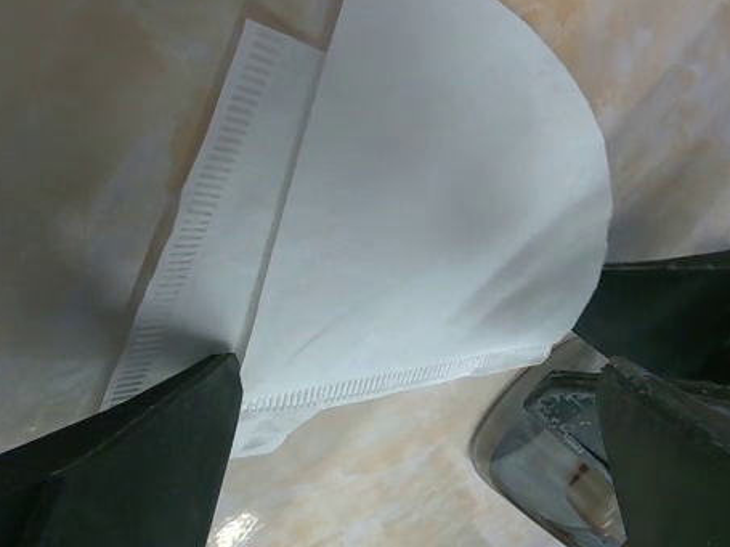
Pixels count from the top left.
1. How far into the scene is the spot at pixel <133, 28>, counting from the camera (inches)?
~3.7 in
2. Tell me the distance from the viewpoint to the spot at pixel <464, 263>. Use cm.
~17.7 cm
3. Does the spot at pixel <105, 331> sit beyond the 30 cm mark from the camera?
no
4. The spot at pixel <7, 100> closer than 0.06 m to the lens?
no
